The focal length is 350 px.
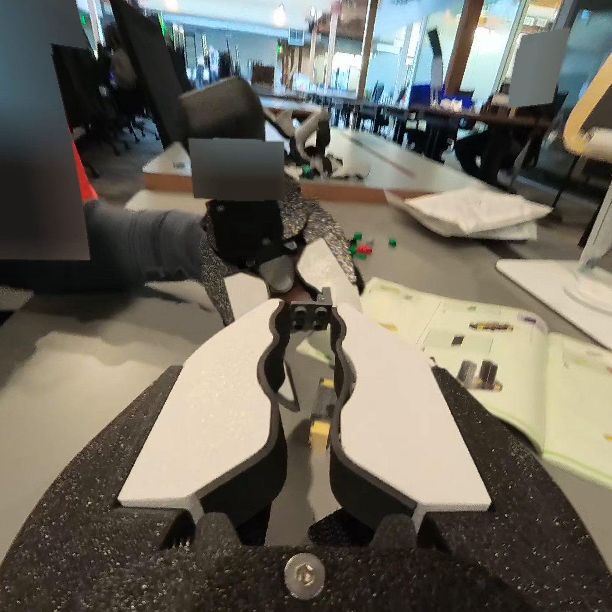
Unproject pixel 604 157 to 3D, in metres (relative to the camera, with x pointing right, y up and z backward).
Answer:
(0.344, 0.167, -0.416)

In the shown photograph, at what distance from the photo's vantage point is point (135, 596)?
4.5 cm

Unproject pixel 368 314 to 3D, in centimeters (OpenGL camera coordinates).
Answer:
(6.4, -1.1, -35.7)

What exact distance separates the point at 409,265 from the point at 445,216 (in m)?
0.125

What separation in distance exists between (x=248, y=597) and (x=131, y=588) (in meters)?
0.016

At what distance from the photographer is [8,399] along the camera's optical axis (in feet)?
0.748

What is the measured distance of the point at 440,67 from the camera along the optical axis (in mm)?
3354

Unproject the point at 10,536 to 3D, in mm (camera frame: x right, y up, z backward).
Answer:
(-137, -108, -158)

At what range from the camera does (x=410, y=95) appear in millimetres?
3911

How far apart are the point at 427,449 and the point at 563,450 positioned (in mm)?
222

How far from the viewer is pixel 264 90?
14.029ft

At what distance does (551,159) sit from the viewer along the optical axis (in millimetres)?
5005

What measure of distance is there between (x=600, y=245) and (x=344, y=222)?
361mm

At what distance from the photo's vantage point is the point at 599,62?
4196 millimetres

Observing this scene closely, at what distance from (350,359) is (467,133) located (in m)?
4.524

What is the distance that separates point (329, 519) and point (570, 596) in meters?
0.148

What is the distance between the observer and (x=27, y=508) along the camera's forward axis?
6.65 inches

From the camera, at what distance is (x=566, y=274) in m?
0.487
